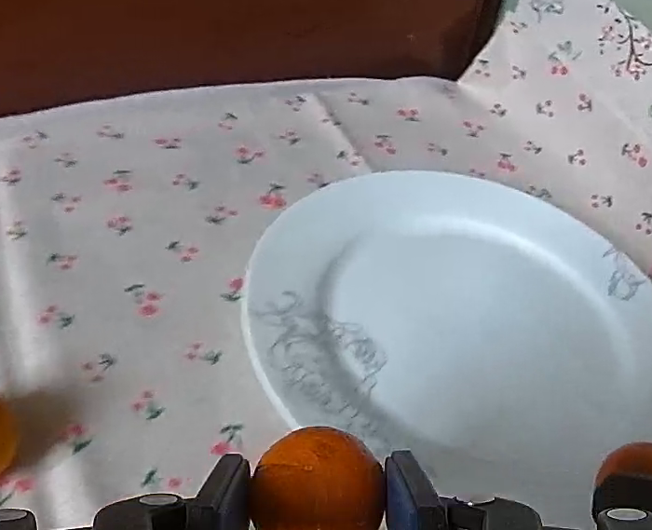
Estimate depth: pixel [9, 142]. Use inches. 13.5 in
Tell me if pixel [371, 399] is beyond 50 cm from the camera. No
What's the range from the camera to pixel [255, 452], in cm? 24.0 cm
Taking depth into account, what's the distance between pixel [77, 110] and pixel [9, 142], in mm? 45 mm
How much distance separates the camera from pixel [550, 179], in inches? 16.0 in
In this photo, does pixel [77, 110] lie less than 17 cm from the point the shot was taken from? No
